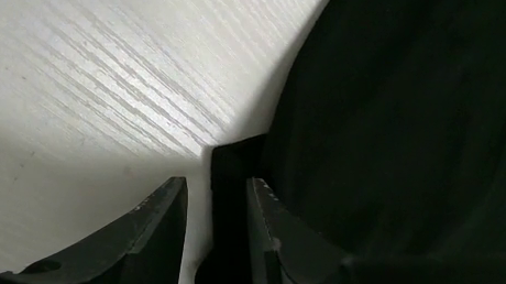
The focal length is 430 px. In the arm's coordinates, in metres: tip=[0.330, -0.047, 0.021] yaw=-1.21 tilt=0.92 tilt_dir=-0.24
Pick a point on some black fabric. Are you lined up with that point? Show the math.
Black fabric: pixel (427, 133)
Where the gripper would land if lowered straight down: (196, 181)
Error right in the picture: about 0.145 m
Error up in the picture: about 0.005 m
Picture right, in the arm's axes = (cos(yaw), sin(yaw)) = (cos(-1.21), sin(-1.21)) = (0.353, -0.936)
Picture up, in the arm's axes = (-sin(yaw), cos(yaw)) = (0.936, 0.353)
Move = error right * picture right + error up * picture up = 0.145 * (0.353, -0.936) + 0.005 * (0.936, 0.353) = (0.056, -0.134) m
Goal = tip + move = (0.330, -0.047) + (0.056, -0.134) = (0.386, -0.181) m
Distance to move = sqrt(0.056^2 + (-0.134)^2) = 0.145 m
Lined up (within 0.02 m)? 0.145 >= 0.02, so no
